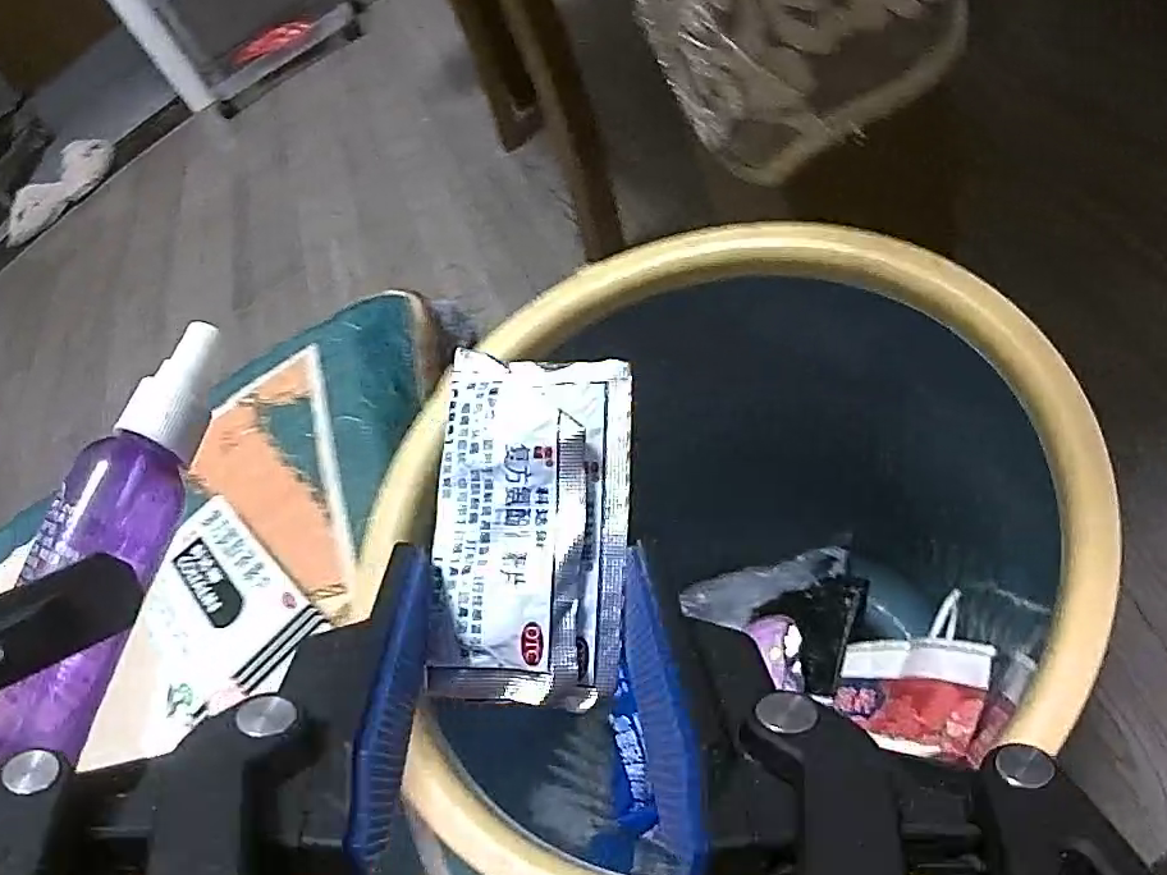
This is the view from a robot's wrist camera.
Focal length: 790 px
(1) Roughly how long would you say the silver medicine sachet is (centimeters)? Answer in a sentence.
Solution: The overall length of the silver medicine sachet works out to 5.5 cm.
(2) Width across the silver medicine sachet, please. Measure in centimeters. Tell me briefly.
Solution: Width-wise, the silver medicine sachet comes in at 3.0 cm.
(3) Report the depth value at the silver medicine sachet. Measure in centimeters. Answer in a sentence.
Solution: By my estimate, the silver medicine sachet is 12.0 cm from the camera.
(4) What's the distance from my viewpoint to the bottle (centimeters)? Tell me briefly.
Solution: The depth of the bottle is 16.6 cm.
